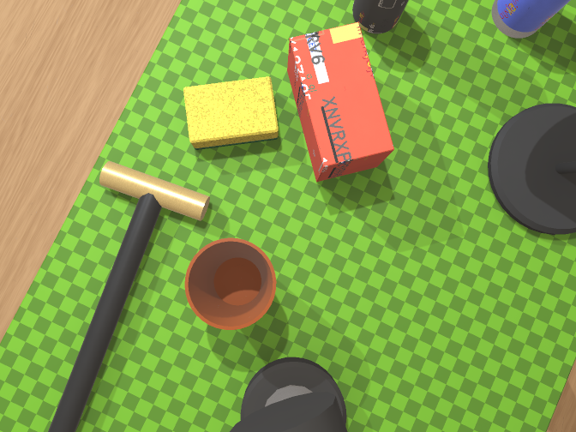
[request] Could you estimate how far the box near (338,101) is from the camera?
Options: 480 mm | 735 mm
[reply] 480 mm
[request] Looking at this photo, would you say the hammer near (121,277) is nearer to the camera than the point at (76,43)?
Options: Yes | No
[reply] Yes
[request] Along the viewing direction, how far away is the cup near (230,284)?
Options: 1926 mm | 537 mm | 1017 mm
[reply] 537 mm
[request] What distance is the sponge near (231,113) from the camera at?
Options: 526 mm | 300 mm
[reply] 526 mm
[request] Depth of the point at (338,21) from the viewer?
Options: 575 mm | 281 mm | 137 mm | 67 mm
[reply] 575 mm
